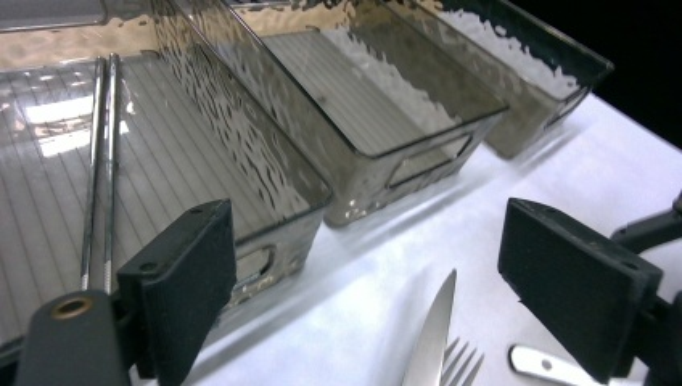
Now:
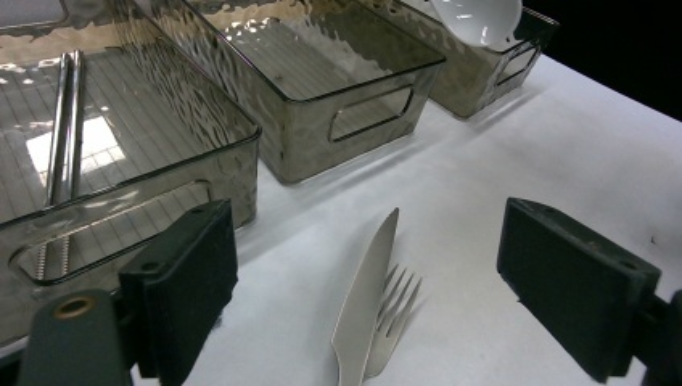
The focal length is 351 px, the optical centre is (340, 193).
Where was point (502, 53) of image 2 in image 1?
[561, 101]
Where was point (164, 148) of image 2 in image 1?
[206, 176]
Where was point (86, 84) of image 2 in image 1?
[121, 93]
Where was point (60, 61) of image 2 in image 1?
[95, 66]
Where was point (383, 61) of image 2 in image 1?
[434, 94]
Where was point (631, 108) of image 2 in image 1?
[669, 155]
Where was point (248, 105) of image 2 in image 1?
[302, 141]
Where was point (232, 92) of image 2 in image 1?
[284, 123]
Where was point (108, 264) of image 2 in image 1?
hidden
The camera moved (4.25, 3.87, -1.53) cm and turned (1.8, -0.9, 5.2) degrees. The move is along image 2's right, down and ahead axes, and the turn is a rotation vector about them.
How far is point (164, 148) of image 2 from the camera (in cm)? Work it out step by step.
Same point in image 1: (206, 176)
Lens distortion: small
Without the rotation = (206, 176) rotated by (-1.8, 0.9, -5.2) degrees = (212, 199)
Parallax in y = 199 - 148 = 51 px
Pixels from centre = 199 - 193 = 6 px
Depth = (focal length · move down - pixels from centre · move ahead) / parallax = (351 · 3.87 - 6 · (-1.53)) / 51 = (1358.37 - (-9.18)) / 51 = 1367.55 / 51 = 26.8 cm
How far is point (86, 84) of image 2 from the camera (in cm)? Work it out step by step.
Same point in image 1: (121, 93)
Lens distortion: small
Without the rotation = (121, 93) rotated by (-1.8, 0.9, -5.2) degrees = (123, 125)
Parallax in y = 125 - 84 = 41 px
Pixels from centre = 125 - 193 = -68 px
Depth = (focal length · move down - pixels from centre · move ahead) / parallax = (351 · 3.87 - (-68) · (-1.53)) / 41 = (1358.37 - 104.04) / 41 = 1254.33 / 41 = 30.6 cm
